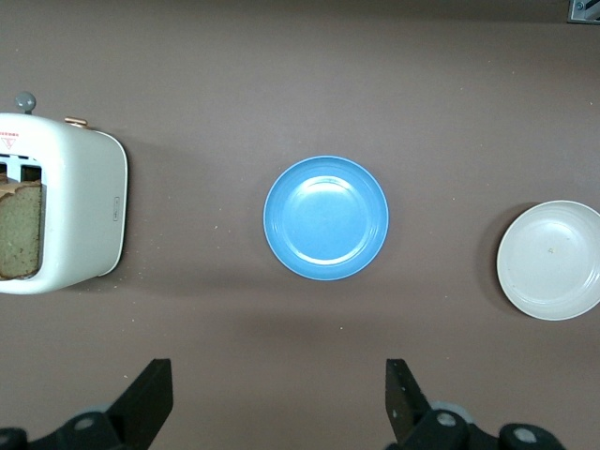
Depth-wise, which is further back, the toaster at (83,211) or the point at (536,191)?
point at (536,191)

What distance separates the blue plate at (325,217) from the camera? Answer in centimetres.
59.4

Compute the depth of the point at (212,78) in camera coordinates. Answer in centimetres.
58.2

